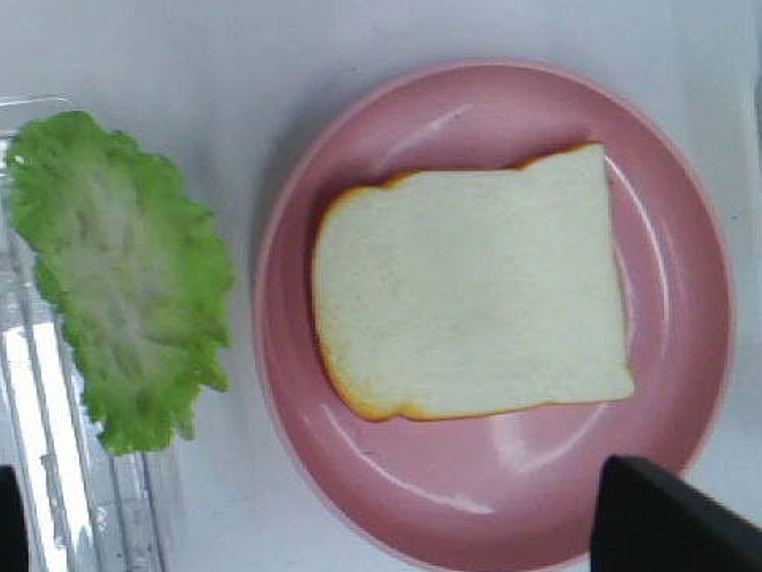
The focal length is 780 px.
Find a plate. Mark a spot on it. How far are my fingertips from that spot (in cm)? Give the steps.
Where the fingertips would meet: at (308, 516), depth ~ 12.1 cm
Plate: at (479, 495), depth ~ 34.5 cm
Ahead = object depth - fingertip depth = 34.5 - 12.1 = 22.4 cm
Right of the fingertips ~ 7.5 cm
Down from the fingertips ~ 4.9 cm
Straight-line distance = sqrt(ahead**2 + right**2 + down**2) = sqrt(22.4**2 + 7.5**2 + 4.9**2) = 24.1 cm
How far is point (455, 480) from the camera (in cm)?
34.3
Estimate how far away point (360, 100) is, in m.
0.30
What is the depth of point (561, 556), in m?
0.33
